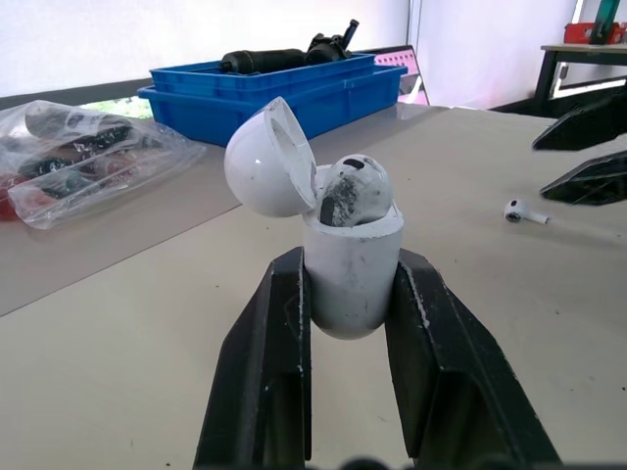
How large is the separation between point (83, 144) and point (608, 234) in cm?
41.6

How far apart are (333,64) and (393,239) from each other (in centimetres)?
48.3

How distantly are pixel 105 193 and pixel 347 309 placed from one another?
29.5 centimetres

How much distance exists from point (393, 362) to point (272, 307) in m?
0.030

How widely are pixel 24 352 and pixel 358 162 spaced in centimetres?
18.9

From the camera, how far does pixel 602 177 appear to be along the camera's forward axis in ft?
0.703

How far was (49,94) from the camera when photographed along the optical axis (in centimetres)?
61.3

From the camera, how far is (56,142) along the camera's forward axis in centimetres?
33.3

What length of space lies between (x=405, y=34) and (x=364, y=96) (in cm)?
89.7

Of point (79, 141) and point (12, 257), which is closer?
point (12, 257)

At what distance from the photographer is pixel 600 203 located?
0.224 metres

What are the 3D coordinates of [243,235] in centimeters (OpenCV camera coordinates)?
(-5.0, 0.1, 27.1)

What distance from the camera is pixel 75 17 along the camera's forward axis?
61.9cm

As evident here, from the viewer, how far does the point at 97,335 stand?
186mm

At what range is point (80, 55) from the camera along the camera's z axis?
0.634m

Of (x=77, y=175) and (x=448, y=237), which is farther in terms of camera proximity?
(x=77, y=175)

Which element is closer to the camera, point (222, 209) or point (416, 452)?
point (416, 452)

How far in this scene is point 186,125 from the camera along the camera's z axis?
482mm

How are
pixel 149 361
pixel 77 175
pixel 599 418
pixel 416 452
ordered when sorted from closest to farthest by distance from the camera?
pixel 416 452 < pixel 599 418 < pixel 149 361 < pixel 77 175

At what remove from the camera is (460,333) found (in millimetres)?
65

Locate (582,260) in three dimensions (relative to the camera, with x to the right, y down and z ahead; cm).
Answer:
(16.1, 1.6, 23.0)

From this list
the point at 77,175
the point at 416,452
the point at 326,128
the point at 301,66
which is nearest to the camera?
the point at 416,452

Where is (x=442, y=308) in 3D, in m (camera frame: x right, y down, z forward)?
(0.023, 0.013, 0.069)
